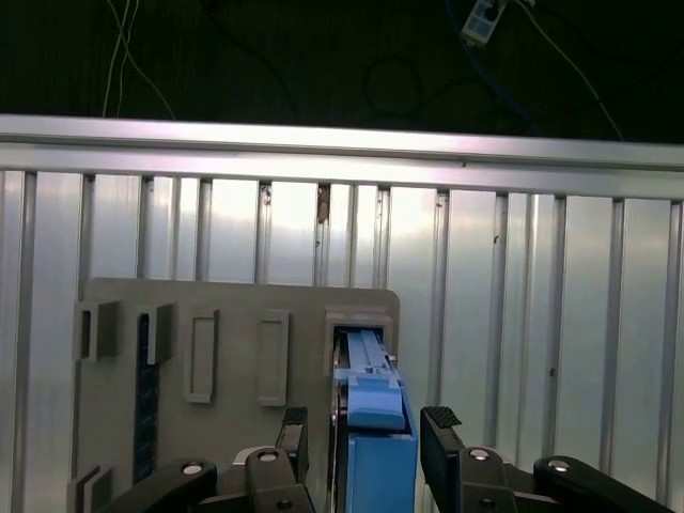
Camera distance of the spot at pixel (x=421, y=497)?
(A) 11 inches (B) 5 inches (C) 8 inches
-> A
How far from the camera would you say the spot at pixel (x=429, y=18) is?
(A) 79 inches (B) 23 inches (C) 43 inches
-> C
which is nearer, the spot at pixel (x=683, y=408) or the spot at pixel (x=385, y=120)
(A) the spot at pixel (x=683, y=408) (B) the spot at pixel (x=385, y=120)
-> A
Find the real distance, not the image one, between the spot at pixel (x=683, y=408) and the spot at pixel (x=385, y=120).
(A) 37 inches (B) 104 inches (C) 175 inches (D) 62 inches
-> A
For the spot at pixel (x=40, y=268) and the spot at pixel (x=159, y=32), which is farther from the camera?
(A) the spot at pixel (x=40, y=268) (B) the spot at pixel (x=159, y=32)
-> B
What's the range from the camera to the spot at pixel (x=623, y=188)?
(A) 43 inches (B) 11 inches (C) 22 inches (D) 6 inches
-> B
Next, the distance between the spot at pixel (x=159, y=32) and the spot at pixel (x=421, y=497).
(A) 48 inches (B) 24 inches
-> A
